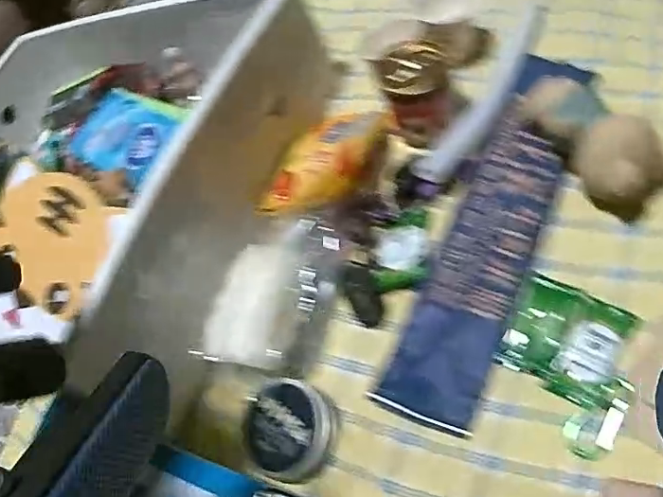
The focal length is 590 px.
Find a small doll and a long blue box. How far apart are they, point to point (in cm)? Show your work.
Small doll: pixel (614, 150), depth: about 31.1 cm
Long blue box: pixel (481, 244), depth: about 33.8 cm
Difference in the image plane: about 9.0 cm
Depth difference = 33.8 - 31.1 = 2.7 cm
Distance = sqrt(difference in the image plane^2 + depth difference^2) = sqrt(9.0^2 + 2.7^2) = 9.4 cm
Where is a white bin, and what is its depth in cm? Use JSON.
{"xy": [225, 168], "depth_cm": 35.2}
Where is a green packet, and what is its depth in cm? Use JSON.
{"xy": [571, 339], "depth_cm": 29.4}
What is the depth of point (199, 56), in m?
0.490
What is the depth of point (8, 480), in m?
0.066
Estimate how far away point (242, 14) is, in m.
0.437
